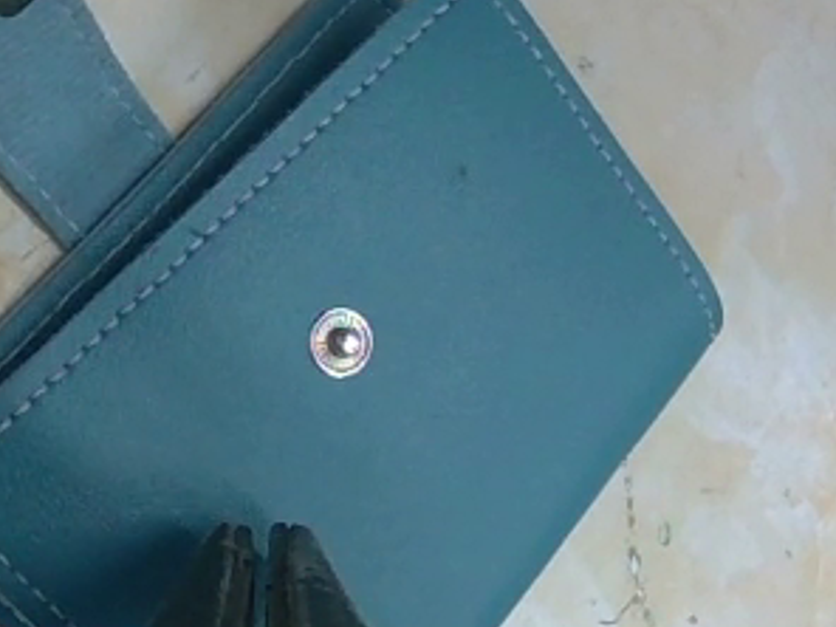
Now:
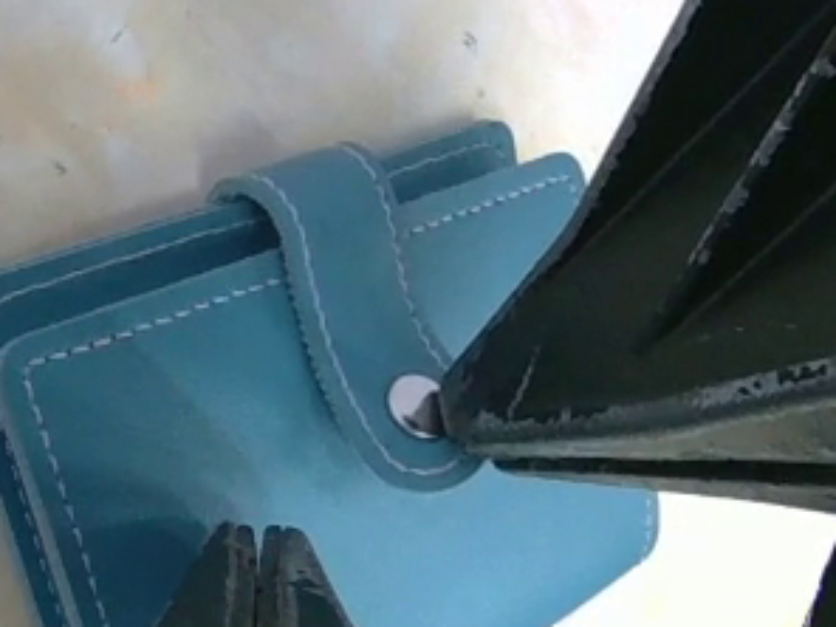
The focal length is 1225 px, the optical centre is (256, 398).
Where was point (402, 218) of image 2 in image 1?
moved
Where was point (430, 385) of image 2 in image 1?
moved
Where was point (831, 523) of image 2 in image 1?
out of view
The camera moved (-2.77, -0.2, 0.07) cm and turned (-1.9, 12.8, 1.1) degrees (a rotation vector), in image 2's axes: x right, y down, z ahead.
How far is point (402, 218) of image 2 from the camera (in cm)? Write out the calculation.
In image 1: it moved, so can't triangulate
Depth by eye ≈ 17.0 cm
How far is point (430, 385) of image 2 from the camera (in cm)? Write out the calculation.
In image 1: it moved, so can't triangulate
Depth by eye ≈ 16.4 cm
